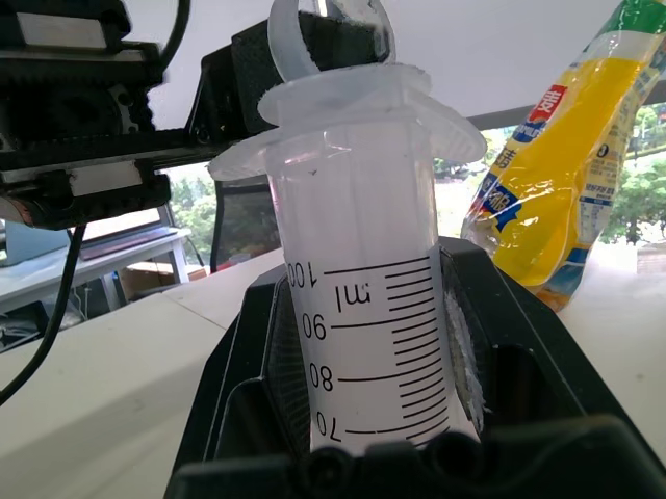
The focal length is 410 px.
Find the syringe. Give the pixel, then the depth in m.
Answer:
[354, 261], 0.079 m

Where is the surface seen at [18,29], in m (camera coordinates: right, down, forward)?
(-0.079, -0.056, 0.104)

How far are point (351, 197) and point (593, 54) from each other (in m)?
0.247

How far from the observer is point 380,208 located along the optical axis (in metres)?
0.079

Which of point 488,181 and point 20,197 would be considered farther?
point 488,181

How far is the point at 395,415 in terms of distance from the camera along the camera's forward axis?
0.083 meters

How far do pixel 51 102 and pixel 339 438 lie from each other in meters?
0.117

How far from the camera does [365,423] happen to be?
0.083 metres

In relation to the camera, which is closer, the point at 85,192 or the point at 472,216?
the point at 85,192

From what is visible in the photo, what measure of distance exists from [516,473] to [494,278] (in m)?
0.032

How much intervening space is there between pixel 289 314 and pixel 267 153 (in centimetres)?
3.4

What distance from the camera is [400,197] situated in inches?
3.15

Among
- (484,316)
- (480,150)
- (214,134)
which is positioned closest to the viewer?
(484,316)

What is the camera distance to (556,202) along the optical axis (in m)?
0.258

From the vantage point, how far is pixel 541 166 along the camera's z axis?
0.872 feet

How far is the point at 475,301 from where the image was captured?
2.76 inches

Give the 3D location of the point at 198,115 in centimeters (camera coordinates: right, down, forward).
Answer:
(-4.3, -4.4, 13.6)

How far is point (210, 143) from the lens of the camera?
0.138 meters
